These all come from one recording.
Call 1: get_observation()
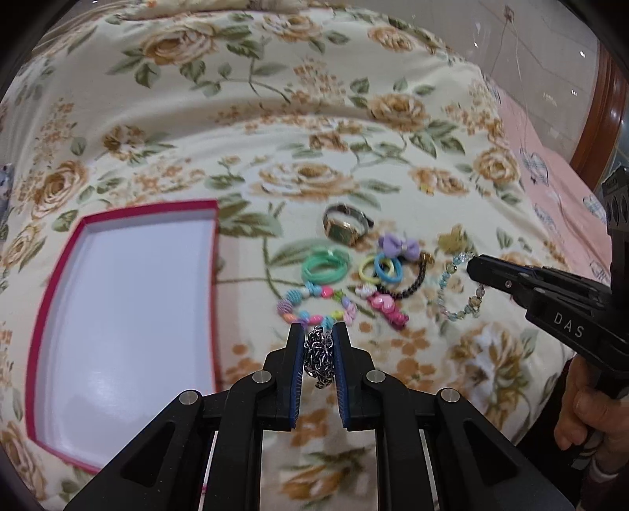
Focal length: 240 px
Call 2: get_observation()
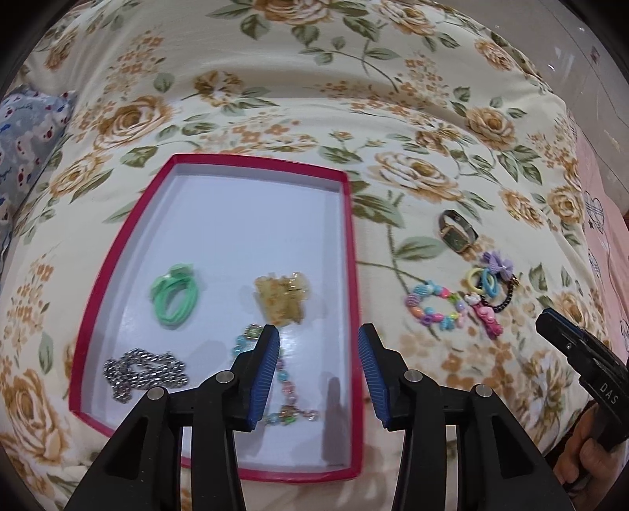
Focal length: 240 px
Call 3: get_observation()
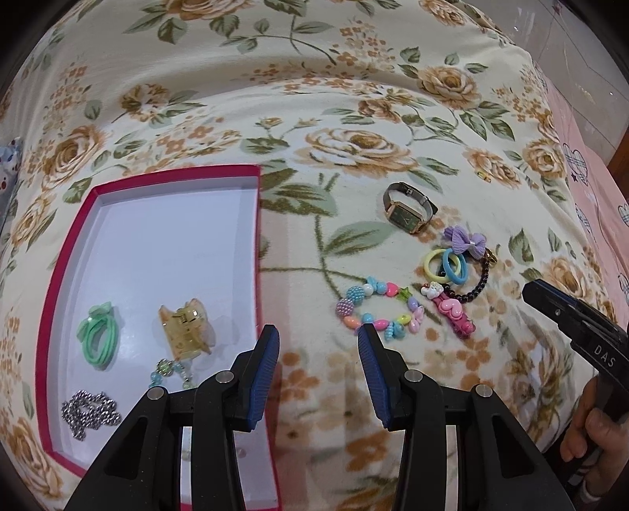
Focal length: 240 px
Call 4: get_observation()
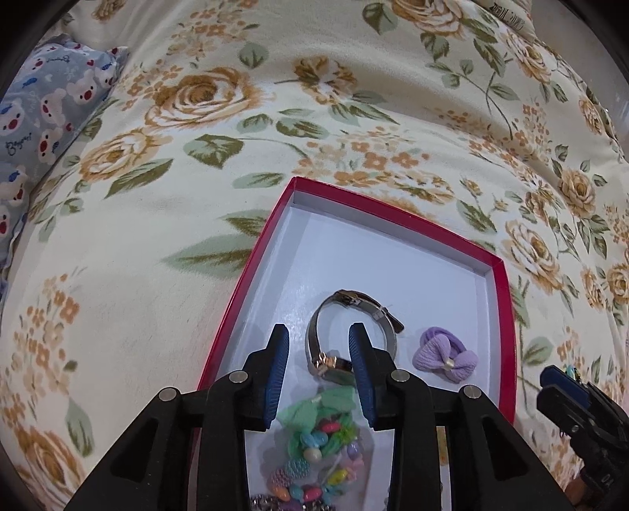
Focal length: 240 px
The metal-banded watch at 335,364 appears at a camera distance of 5.0 inches.
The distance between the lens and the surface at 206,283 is 6.1 inches.
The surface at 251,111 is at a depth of 11.0 inches.
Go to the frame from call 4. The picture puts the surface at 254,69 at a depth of 10.4 inches.
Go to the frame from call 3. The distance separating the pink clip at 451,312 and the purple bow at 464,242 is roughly 3.1 inches.
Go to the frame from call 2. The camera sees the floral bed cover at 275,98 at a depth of 15.6 inches.
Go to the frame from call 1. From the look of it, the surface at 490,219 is 14.7 inches from the camera.
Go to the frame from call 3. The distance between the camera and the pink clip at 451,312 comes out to 6.9 inches.
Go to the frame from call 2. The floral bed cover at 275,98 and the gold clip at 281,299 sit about 17.1 inches from each other.
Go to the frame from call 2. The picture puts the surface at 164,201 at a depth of 8.9 inches.
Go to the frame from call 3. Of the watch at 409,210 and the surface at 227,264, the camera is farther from the watch at 409,210.
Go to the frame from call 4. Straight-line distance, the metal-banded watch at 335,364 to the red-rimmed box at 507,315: 6.5 inches.
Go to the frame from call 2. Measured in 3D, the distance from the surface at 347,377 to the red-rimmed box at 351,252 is 4.1 inches.
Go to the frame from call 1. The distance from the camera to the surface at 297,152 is 16.2 inches.
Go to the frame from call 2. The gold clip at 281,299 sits 6.8 inches from the camera.
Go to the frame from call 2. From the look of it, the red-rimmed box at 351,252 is 8.1 inches from the camera.
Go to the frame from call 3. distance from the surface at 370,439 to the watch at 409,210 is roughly 7.9 inches
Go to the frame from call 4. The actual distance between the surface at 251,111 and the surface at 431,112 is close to 11.8 inches.
